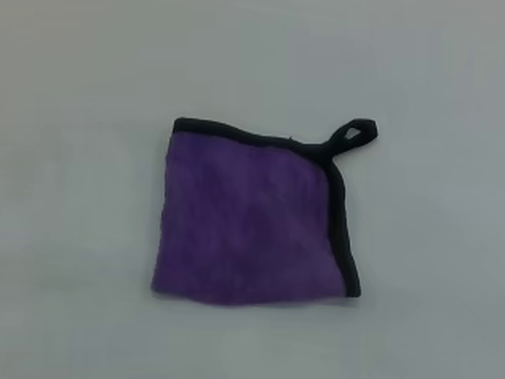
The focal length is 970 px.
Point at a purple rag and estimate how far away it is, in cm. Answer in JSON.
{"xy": [254, 229], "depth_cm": 55.9}
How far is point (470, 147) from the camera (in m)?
0.603
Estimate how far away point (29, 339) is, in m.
0.534
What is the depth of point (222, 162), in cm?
57.7
